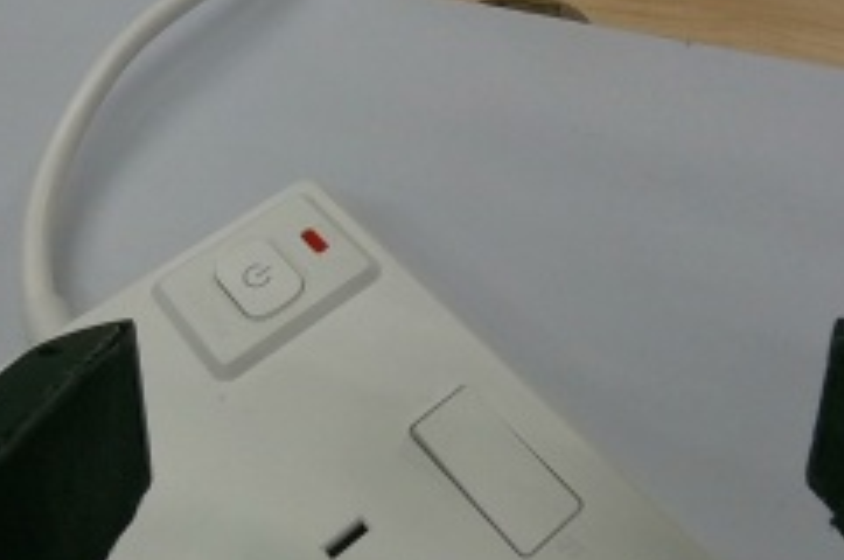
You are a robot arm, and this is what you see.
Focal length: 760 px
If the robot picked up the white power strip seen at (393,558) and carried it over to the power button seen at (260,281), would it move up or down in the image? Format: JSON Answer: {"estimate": "up"}
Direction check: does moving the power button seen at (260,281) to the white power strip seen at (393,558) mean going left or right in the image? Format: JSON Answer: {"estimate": "right"}
